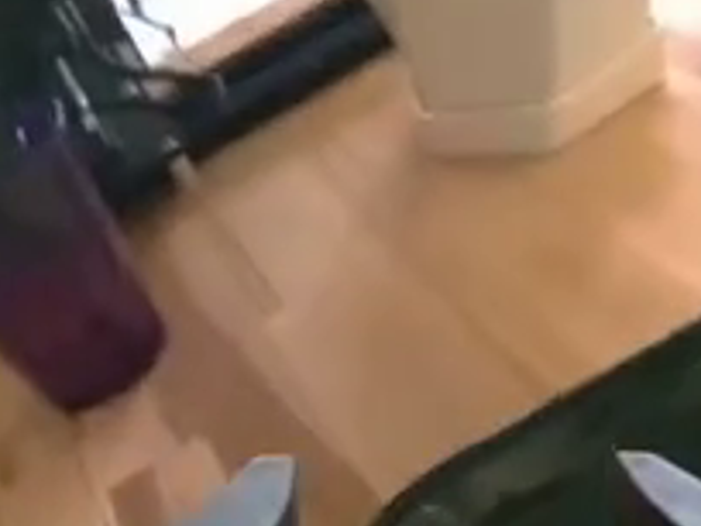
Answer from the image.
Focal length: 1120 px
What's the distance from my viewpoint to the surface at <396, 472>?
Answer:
15.3 inches
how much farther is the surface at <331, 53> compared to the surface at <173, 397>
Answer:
7.1 inches
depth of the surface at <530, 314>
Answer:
16.7 inches
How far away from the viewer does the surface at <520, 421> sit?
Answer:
13.9 inches
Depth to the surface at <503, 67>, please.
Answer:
19.2 inches
